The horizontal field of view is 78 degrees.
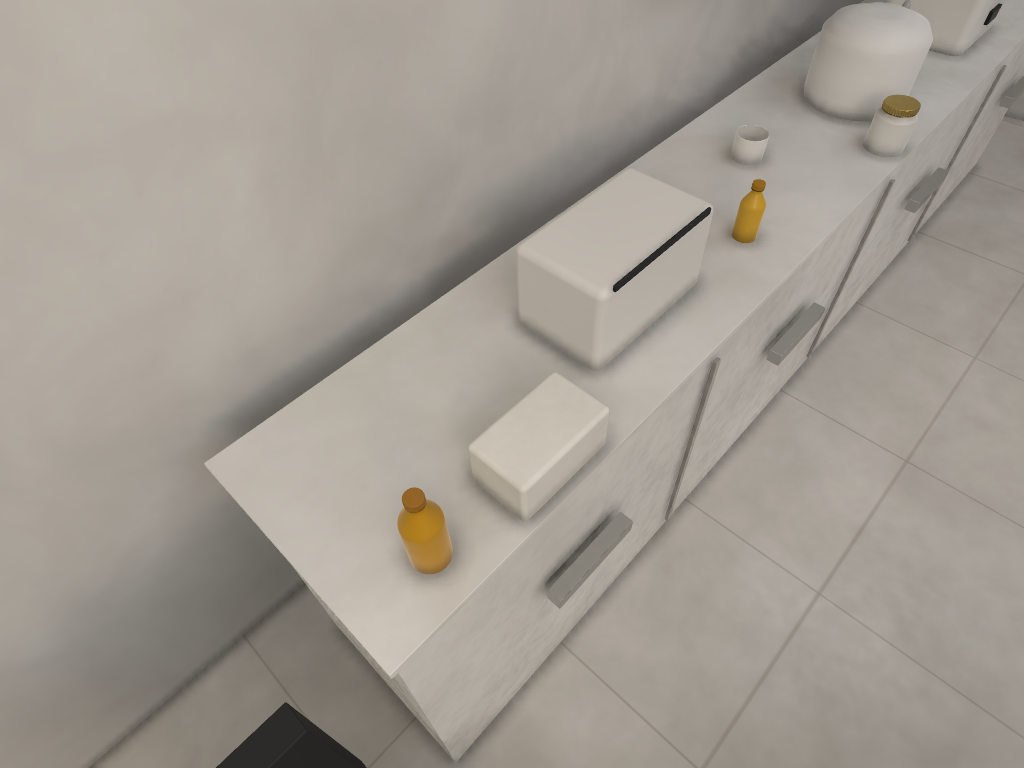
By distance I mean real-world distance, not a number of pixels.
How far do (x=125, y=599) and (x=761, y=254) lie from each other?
1.614m

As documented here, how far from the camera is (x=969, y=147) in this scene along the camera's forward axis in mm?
2612

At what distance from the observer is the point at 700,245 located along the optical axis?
4.240 feet

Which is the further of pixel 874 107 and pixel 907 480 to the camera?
pixel 907 480

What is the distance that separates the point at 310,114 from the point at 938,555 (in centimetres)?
202.6

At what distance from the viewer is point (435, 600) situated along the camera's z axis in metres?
0.970

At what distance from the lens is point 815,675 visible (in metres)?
1.674

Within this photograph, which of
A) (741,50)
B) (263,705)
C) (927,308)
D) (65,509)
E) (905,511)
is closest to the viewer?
(65,509)

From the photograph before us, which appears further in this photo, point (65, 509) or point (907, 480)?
point (907, 480)

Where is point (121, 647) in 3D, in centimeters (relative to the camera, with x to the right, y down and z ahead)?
(-90.1, 60.8, 146.6)

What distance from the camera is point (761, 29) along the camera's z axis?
7.164ft

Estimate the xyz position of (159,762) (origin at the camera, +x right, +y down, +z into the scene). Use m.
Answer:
(-0.892, 0.958, 1.607)

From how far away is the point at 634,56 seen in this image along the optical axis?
172.7cm

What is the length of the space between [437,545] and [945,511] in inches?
69.80

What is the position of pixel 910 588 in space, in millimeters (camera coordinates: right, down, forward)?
(1135, 582, 1809)

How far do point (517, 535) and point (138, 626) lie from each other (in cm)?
102.7

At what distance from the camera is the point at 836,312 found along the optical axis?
2304 millimetres

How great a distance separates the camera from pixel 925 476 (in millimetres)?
2033

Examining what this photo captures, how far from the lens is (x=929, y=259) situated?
2684mm

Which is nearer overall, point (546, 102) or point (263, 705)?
point (546, 102)

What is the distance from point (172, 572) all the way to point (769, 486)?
170.8 centimetres

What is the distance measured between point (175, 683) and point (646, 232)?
5.417 feet

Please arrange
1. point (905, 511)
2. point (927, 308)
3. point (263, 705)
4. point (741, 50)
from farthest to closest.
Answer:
point (927, 308)
point (741, 50)
point (905, 511)
point (263, 705)
